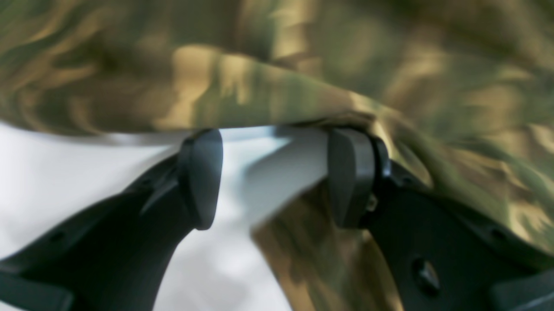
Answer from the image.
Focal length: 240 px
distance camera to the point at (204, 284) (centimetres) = 12.8
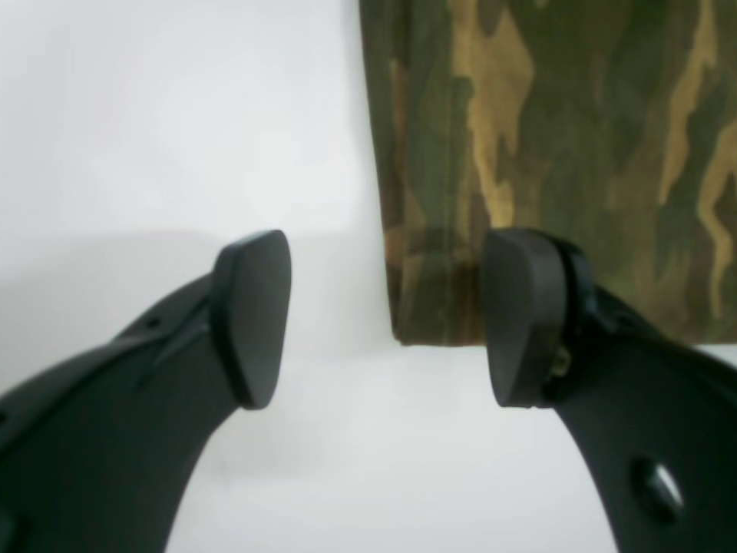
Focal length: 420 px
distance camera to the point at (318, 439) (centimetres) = 15.1
